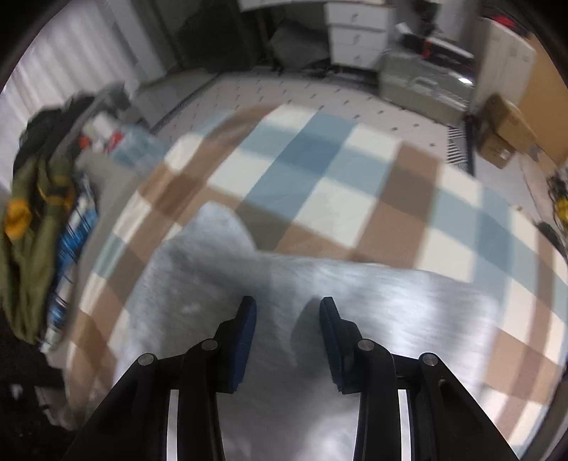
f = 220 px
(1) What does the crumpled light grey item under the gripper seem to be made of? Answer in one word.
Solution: Fabric
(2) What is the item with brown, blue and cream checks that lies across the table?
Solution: A tablecloth
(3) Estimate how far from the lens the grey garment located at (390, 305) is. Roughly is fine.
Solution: around 11 cm
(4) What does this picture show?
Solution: Two black gripper fingers reach over a crumpled light grey cloth on a table with a checkered covering, with a cluttered room behind it.
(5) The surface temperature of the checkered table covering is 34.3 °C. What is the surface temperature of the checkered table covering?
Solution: 34.3 °C
